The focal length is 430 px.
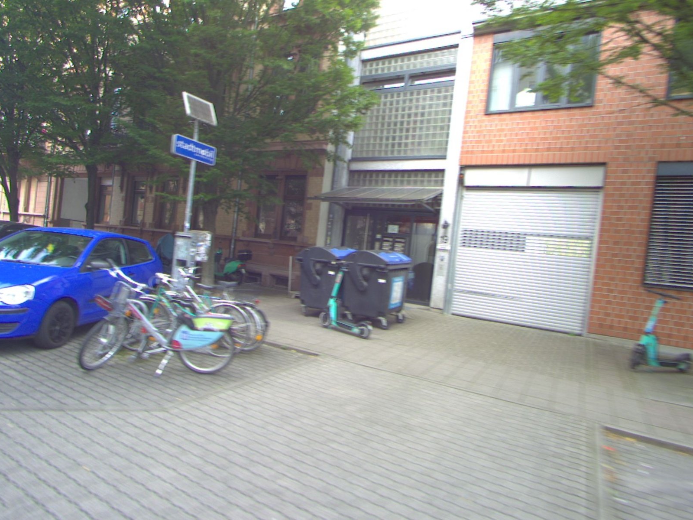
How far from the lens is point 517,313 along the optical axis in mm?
10581

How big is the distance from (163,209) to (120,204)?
2584mm

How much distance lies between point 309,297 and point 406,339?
7.61 feet

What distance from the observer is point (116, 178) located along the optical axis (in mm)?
18228

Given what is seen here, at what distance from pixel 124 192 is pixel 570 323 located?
56.0 feet

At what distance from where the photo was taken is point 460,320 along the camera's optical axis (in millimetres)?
10323

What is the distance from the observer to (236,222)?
14773 mm

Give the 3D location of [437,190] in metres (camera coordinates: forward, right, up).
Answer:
(11.45, 2.39, 1.77)

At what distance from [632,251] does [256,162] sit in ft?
27.2

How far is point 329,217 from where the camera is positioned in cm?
1291

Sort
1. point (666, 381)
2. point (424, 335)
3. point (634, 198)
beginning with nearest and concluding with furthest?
point (666, 381) < point (424, 335) < point (634, 198)

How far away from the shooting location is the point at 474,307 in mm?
11069

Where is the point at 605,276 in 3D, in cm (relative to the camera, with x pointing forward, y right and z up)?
(961, 564, -34)

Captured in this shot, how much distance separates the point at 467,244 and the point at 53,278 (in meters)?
9.15

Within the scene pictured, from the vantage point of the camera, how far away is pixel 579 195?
33.2ft

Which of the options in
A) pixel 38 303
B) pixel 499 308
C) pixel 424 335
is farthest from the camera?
pixel 499 308

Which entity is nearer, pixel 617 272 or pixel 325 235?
pixel 617 272

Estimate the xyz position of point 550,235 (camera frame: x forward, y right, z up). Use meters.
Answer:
(10.34, 4.79, 0.56)

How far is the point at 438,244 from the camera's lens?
11.4 meters

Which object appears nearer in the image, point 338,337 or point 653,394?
point 653,394

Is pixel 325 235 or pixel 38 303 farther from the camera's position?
pixel 325 235

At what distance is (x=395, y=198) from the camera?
1072cm

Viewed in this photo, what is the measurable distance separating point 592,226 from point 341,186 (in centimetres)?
659
